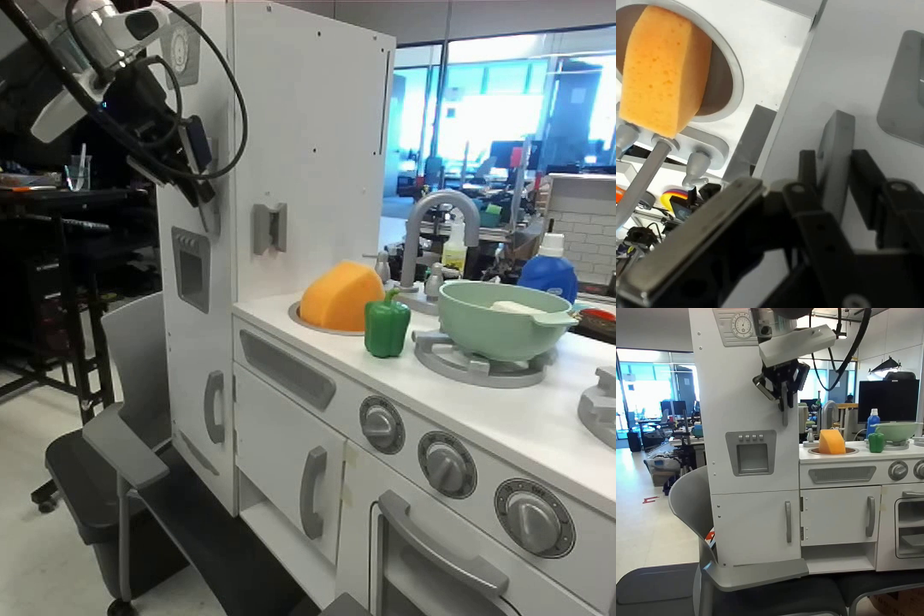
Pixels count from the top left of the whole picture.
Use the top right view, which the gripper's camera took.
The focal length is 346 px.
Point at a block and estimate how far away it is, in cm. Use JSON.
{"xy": [657, 72], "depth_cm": 30.5}
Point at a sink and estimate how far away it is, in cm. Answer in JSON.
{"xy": [738, 86], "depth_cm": 35.3}
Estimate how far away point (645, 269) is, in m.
0.09
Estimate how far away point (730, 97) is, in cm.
37.0
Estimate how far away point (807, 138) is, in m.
0.20
